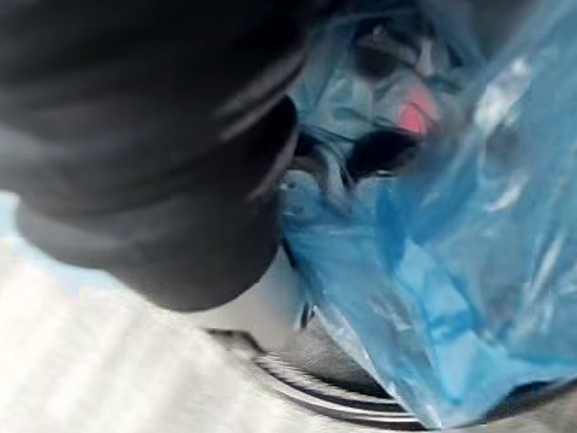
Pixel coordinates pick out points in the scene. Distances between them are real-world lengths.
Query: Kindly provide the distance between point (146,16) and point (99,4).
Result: Roughly 1.0 centimeters.
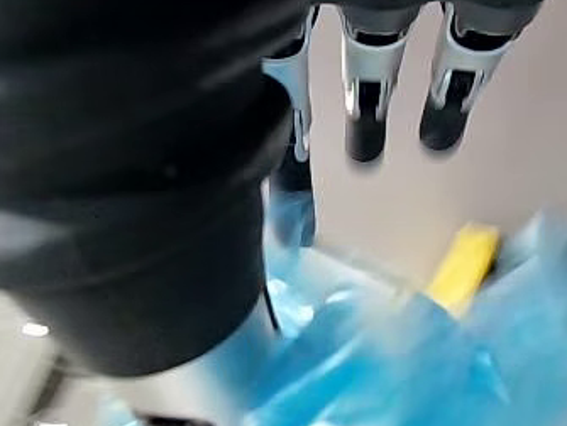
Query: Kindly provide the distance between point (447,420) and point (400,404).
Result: Roughly 2.3 centimeters.
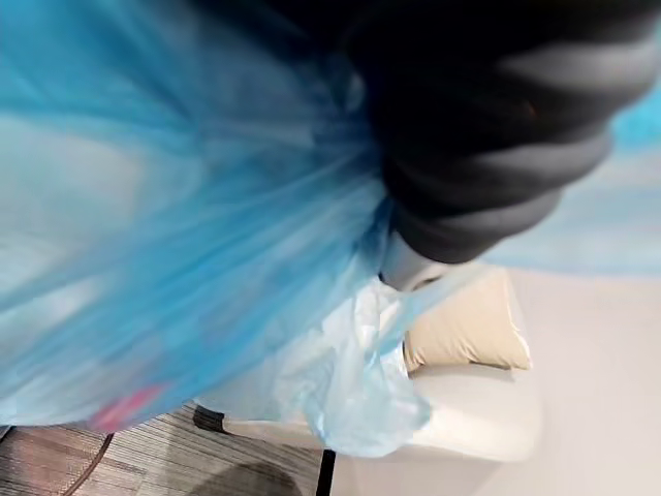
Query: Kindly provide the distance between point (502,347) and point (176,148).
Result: Roughly 95.0 centimeters.
